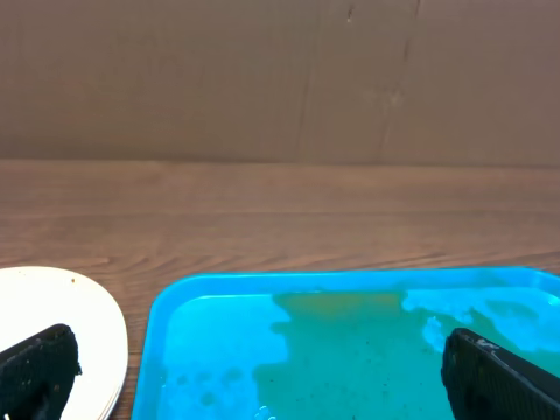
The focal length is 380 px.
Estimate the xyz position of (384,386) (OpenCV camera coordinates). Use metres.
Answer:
(0.076, 0.129, 0.279)

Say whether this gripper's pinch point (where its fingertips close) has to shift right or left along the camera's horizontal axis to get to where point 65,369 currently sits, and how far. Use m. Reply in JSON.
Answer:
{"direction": "left", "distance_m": 0.045}

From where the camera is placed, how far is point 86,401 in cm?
23.6

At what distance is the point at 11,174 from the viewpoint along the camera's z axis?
20.17 inches

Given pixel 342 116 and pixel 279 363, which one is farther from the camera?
pixel 342 116

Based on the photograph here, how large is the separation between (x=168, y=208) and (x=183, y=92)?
0.617 ft

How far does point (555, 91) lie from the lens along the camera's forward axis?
2.110 ft

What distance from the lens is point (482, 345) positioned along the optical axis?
3.30 inches

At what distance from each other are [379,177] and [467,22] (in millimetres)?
254

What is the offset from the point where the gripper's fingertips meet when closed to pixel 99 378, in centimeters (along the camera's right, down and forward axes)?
(-11.6, 8.0, 15.3)

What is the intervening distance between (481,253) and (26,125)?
25.57 inches

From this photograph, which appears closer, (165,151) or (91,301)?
(91,301)

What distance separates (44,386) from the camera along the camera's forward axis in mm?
79

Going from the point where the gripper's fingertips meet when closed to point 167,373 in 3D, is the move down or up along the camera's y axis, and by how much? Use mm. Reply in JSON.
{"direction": "down", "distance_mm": 84}

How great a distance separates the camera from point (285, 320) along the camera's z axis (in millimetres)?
325

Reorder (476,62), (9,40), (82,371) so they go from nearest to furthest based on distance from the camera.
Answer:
(82,371)
(9,40)
(476,62)

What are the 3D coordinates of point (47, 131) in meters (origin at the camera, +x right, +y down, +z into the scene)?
(-0.355, -0.120, 0.556)

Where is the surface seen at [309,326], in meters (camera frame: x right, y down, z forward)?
(0.025, 0.098, 0.321)

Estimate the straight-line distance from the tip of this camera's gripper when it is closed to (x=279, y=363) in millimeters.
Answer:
208

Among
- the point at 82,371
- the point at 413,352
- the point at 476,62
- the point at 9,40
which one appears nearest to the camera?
the point at 82,371

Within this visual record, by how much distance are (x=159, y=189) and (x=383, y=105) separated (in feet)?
1.211

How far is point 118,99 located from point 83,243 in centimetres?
25.1

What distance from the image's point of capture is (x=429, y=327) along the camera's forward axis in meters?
0.335

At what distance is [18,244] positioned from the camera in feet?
1.250

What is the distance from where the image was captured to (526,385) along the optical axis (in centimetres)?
7.0

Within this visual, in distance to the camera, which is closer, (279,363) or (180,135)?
(279,363)

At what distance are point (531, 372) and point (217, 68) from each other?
0.542 metres
